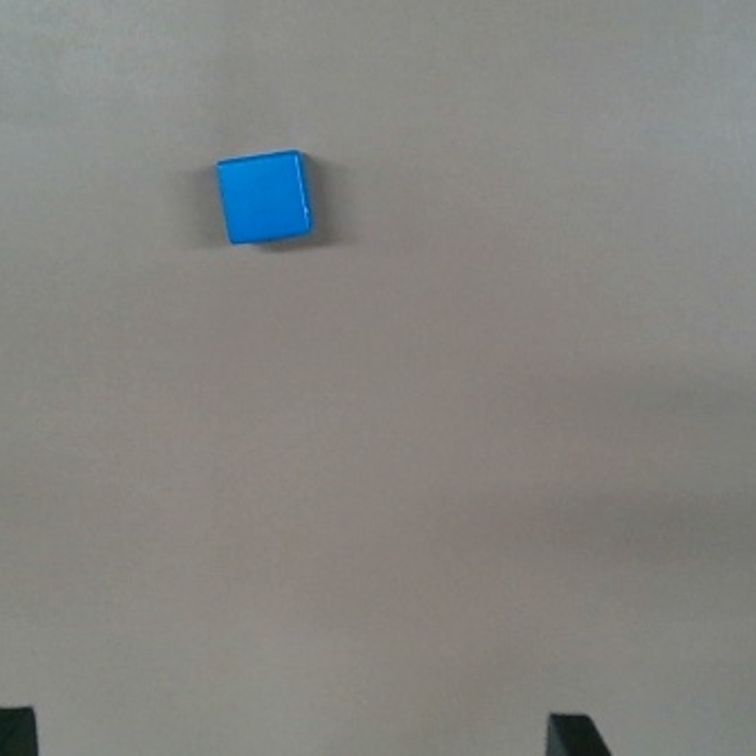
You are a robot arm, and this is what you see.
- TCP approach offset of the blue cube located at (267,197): 0.37 meters.
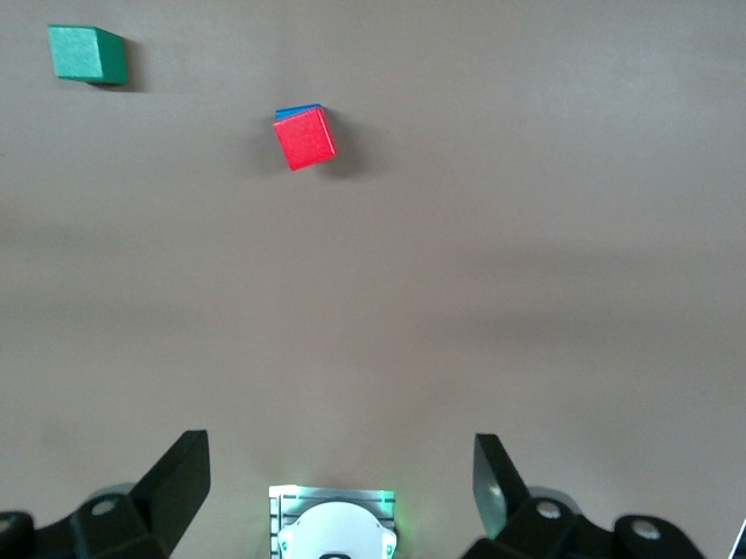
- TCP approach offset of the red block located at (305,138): 0.32 meters.
